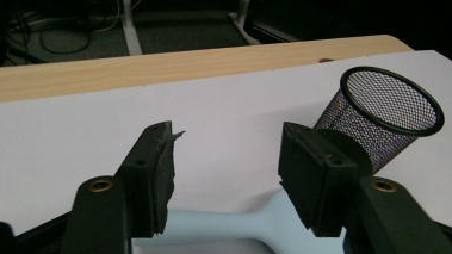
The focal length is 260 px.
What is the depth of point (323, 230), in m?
0.08
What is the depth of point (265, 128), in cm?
32.2
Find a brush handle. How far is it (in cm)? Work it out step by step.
Position in the image: (194, 225)
Edges: (195, 212), (197, 241)
Size in the image = √((197 - 195)² + (241 - 212)²) = 29 px
Actual size ≈ 2.3 cm
Distance = focal length · actual size / size in the image = 260 · 2.3 / 29 = 20.6 cm
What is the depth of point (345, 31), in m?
0.83
